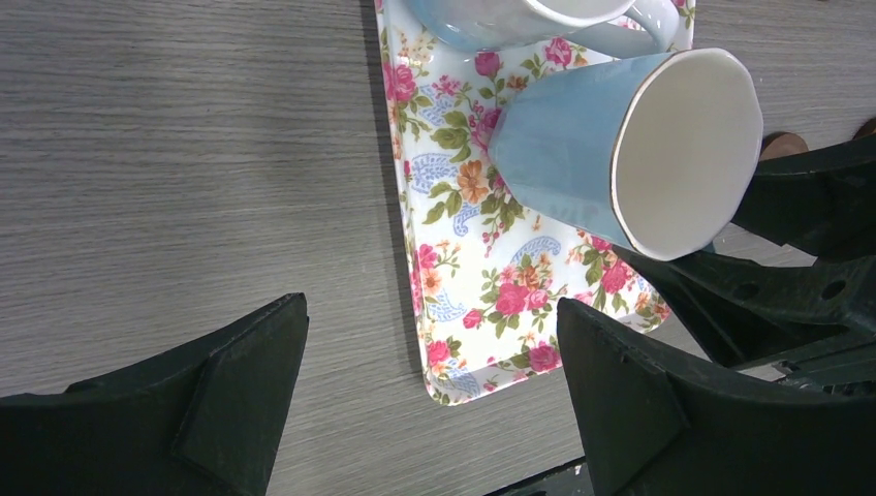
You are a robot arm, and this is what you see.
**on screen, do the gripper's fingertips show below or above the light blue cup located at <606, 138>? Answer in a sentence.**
The gripper's fingertips appear below the light blue cup located at <606, 138> in the photo.

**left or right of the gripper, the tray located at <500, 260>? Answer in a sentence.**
Compared with the jaws, the tray located at <500, 260> is off to the right.

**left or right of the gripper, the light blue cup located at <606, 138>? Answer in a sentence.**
Compared with the jaws, the light blue cup located at <606, 138> is off to the right.

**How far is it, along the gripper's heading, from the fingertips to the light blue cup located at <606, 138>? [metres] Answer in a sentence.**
Along where the gripper points, the separation between its tips and the light blue cup located at <606, 138> is 0.05 m.

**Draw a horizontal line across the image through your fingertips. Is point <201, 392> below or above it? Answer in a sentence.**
Point <201, 392> appears below the fingertips in the image.

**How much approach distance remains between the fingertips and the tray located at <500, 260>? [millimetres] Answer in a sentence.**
Depth-wise, along the approach, the tray located at <500, 260> lies in front of the fingers by 100 mm.

